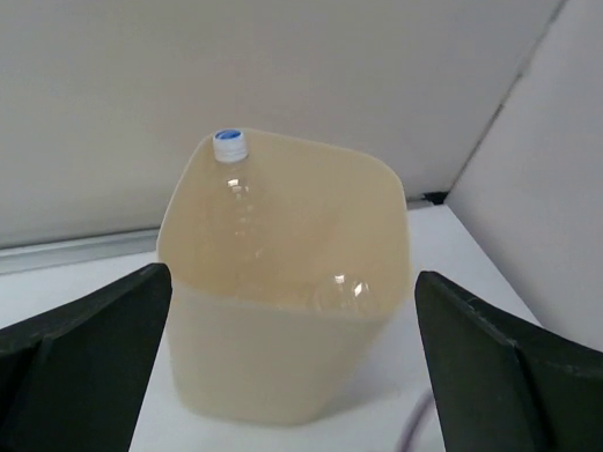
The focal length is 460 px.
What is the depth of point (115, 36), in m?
0.466
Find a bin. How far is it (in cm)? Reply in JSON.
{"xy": [274, 376], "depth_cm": 42.0}
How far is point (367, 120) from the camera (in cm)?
69.4
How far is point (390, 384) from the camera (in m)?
0.589
